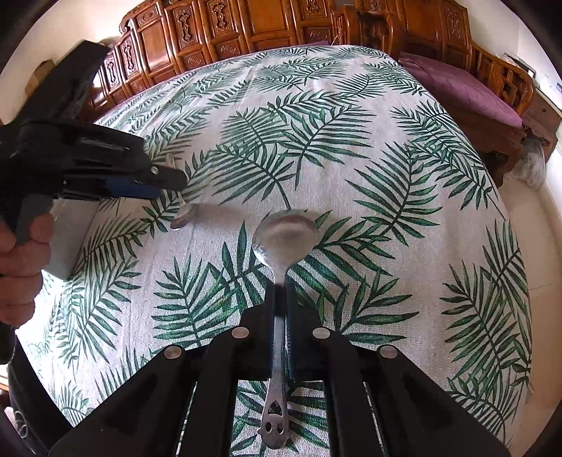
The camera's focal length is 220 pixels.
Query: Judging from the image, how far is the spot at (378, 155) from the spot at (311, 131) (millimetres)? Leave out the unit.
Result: 73
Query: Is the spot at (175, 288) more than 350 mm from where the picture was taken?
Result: No
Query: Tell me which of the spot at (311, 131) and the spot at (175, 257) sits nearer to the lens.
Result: spot at (175, 257)
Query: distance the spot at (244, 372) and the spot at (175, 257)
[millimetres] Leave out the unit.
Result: 121
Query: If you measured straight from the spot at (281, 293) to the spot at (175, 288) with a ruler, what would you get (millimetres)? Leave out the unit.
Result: 84
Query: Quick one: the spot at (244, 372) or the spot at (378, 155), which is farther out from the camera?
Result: spot at (378, 155)
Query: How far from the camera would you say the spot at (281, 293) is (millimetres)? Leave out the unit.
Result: 118
